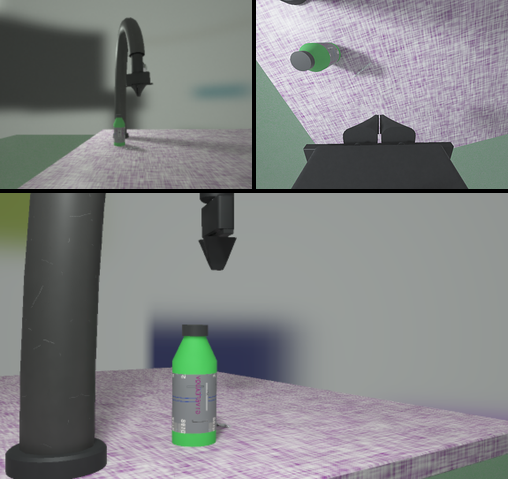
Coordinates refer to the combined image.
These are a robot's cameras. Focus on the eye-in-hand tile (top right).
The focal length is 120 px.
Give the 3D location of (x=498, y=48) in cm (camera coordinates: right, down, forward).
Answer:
(30.9, -12.3, 33.1)

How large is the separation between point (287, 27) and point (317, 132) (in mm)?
304

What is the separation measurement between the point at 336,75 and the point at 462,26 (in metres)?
0.34

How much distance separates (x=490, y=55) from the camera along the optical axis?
0.34m

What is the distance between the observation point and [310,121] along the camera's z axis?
39.0 cm

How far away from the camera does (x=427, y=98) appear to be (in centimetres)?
37.9

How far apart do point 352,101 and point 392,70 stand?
149mm

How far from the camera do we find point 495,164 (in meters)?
1.82

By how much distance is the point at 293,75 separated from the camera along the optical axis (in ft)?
1.09

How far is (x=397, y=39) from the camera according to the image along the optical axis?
0.31m

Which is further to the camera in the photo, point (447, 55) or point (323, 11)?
point (447, 55)

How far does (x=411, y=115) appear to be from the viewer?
1.313 feet

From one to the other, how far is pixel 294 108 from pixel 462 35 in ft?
1.66

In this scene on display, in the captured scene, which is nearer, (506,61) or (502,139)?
(506,61)

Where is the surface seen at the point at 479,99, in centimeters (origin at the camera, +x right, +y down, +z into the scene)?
(30.4, 1.4, 38.9)

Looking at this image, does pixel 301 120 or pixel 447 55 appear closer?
pixel 447 55

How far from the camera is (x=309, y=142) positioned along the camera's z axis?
4.898 feet

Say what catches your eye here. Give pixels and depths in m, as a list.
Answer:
- bottle (315, 56): 0.206 m
